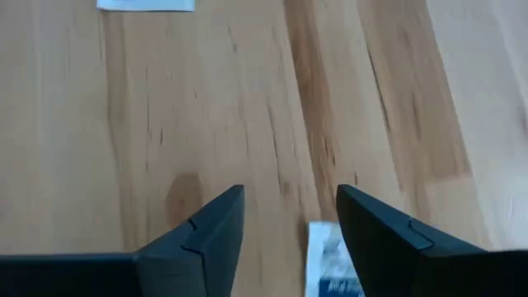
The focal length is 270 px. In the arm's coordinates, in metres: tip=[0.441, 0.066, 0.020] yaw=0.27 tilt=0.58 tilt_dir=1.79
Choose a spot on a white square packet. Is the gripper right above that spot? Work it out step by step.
White square packet: at (332, 263)
Spot straight below the gripper: (288, 197)
Gap right in the picture: about 0.021 m
Gap up in the picture: about -0.033 m
Picture right, in the arm's axes = (cos(yaw), sin(yaw)) = (cos(0.27), sin(0.27)) = (0.964, 0.267)
Picture up, in the arm's axes = (-sin(yaw), cos(yaw)) = (-0.267, 0.964)
Move = gap right * picture right + gap up * picture up = 0.021 * (0.964, 0.267) + (-0.033) * (-0.267, 0.964) = (0.029, -0.026) m
Target = tip + move = (0.441, 0.066) + (0.029, -0.026) = (0.470, 0.040) m
Distance to move = sqrt(0.029^2 + (-0.026)^2) = 0.039 m
Lined up (within 0.02 m)? 0.039 >= 0.02, so no
